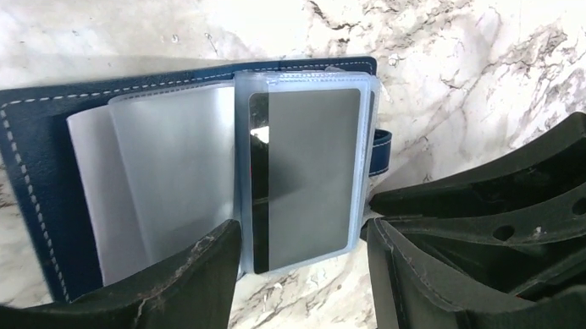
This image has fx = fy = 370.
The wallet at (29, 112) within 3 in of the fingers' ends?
No

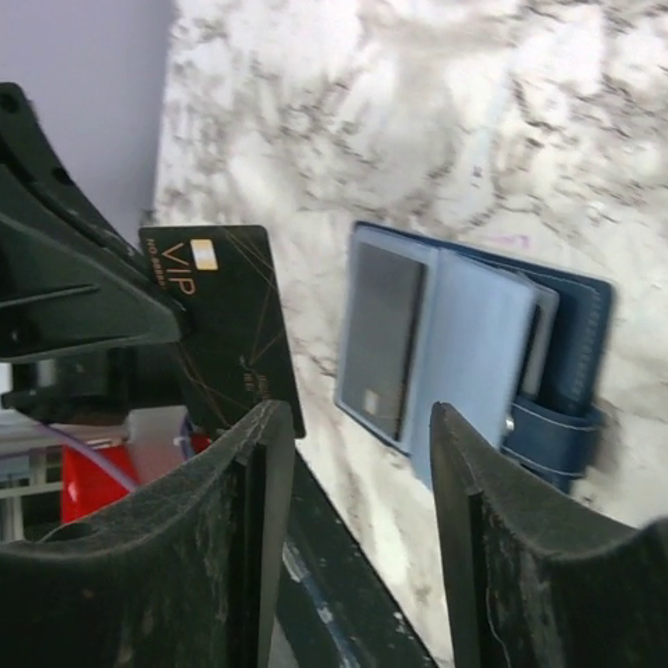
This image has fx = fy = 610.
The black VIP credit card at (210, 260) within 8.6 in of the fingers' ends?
Yes

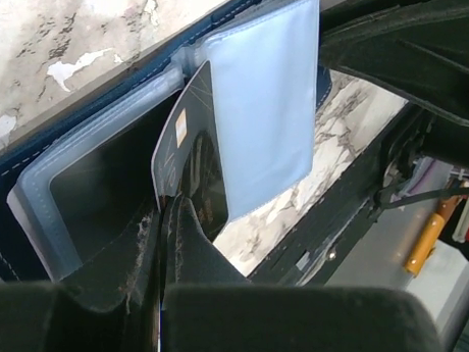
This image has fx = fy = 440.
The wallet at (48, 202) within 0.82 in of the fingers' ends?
No

